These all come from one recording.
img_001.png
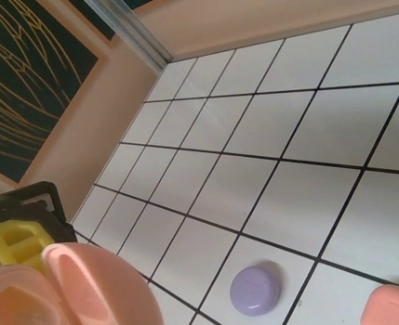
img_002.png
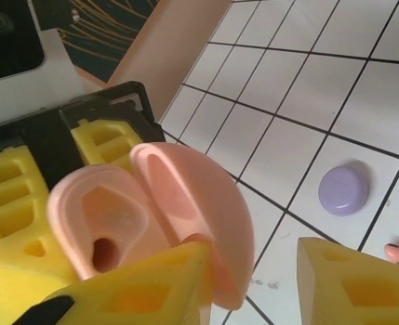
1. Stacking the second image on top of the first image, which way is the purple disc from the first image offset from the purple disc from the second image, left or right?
left
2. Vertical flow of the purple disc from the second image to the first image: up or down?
down
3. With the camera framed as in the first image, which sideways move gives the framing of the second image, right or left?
left
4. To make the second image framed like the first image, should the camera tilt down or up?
up
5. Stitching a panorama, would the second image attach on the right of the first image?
no
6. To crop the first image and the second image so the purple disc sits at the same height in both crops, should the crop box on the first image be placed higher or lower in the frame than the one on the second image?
lower
